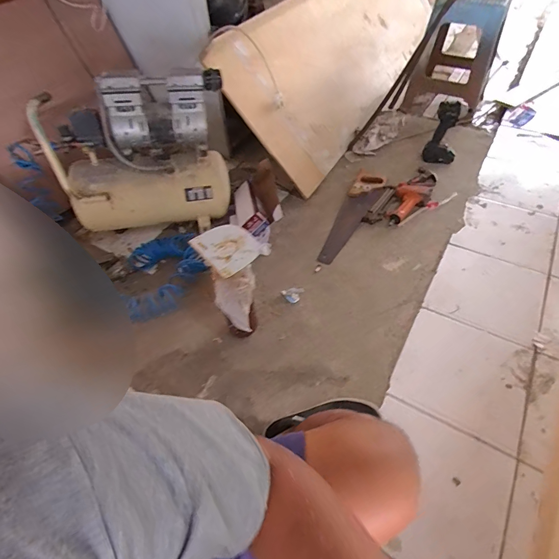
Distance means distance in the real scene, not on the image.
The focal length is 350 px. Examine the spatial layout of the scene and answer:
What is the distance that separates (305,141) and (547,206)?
3.126 feet

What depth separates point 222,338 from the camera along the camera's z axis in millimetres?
1013

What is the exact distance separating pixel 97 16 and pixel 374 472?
1.642 metres

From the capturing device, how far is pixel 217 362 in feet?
3.160

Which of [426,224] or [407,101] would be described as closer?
[426,224]

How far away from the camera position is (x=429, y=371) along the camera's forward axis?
34.97 inches

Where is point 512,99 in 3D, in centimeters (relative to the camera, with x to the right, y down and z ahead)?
(127.4, -98.7, 192.7)

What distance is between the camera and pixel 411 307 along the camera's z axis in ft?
3.395

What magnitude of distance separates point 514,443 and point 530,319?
375 mm

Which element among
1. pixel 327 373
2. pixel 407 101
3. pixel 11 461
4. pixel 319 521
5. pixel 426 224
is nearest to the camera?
pixel 11 461

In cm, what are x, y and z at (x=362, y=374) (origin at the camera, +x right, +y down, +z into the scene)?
(21.4, 24.3, 90.5)

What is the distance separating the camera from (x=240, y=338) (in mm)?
1010

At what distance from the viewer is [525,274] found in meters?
1.097

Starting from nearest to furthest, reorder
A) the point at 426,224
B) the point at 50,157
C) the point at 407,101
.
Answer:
the point at 50,157, the point at 426,224, the point at 407,101

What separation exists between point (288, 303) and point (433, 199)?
0.709 meters

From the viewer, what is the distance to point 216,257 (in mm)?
788

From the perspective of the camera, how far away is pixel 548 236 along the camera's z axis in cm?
118.0

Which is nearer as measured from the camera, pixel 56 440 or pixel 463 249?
pixel 56 440

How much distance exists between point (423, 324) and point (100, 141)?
1.169 m

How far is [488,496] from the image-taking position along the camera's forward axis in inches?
27.51

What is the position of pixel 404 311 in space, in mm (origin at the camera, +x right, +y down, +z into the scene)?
(365, 94, 1025)

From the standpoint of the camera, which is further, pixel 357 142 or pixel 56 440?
pixel 357 142

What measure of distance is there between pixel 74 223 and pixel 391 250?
1.193 metres
